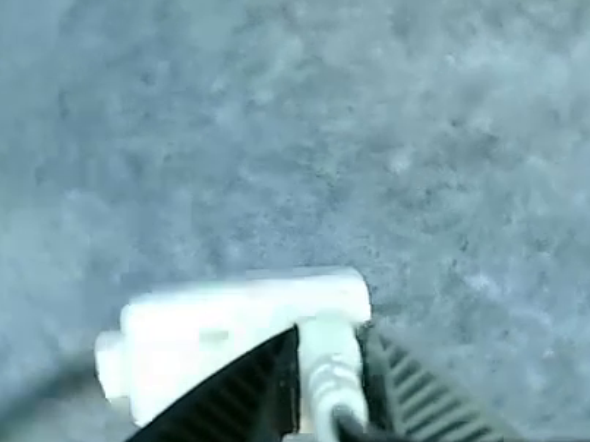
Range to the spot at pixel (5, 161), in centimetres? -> 12.2 centimetres
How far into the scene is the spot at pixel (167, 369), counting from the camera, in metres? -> 0.133 metres
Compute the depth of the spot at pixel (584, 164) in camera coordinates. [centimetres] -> 10.9 centimetres
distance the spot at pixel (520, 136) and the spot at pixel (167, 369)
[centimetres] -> 8.0 centimetres
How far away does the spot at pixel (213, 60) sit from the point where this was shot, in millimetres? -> 108 millimetres
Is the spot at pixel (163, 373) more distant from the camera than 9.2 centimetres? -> yes
